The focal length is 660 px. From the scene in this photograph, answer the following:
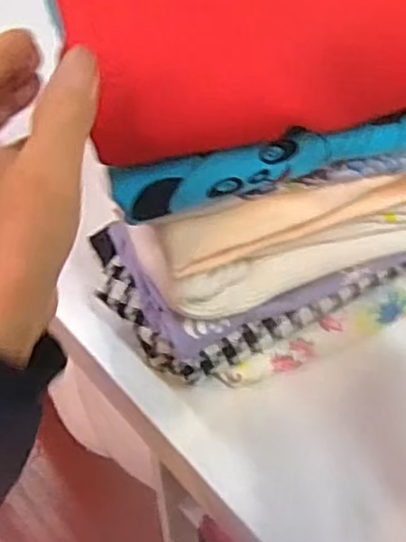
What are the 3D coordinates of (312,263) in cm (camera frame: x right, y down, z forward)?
(7.8, -0.5, 45.8)

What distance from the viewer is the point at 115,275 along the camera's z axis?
50.8 centimetres

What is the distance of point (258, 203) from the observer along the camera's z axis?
0.391m

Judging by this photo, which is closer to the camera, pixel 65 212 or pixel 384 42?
pixel 65 212

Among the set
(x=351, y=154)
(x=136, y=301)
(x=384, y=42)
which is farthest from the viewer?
(x=136, y=301)

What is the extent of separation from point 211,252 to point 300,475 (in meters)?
0.171

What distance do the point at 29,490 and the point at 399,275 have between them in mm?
920

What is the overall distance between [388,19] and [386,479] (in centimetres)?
29.6

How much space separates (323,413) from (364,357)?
0.188 feet

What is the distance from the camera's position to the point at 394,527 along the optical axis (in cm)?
42.6

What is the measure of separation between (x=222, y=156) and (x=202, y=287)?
0.320 ft

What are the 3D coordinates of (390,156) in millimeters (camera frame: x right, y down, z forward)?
(112, -68, 386)

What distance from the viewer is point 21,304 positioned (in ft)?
0.879

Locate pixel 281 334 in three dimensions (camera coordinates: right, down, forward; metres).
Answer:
(0.058, 0.047, 0.478)

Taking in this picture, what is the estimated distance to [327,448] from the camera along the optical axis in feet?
1.501

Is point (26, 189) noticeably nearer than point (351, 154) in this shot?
Yes

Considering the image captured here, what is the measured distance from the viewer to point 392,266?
498 millimetres

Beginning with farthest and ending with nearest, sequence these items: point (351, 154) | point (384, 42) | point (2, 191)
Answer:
point (351, 154) > point (384, 42) > point (2, 191)

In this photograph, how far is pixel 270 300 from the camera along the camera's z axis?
0.461 m

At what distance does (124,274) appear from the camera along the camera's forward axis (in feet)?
1.652

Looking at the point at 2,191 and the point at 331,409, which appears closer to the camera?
the point at 2,191

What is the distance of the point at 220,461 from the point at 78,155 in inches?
10.32

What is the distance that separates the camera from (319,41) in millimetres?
337
